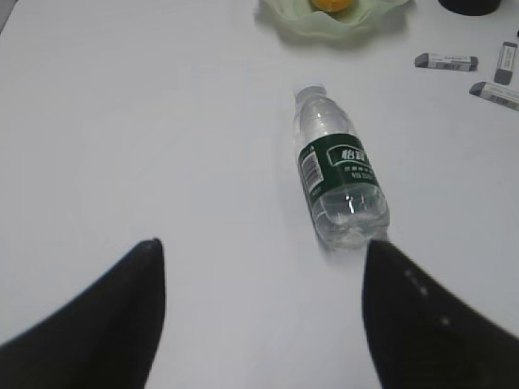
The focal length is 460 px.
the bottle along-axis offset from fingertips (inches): 8.9
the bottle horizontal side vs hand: right
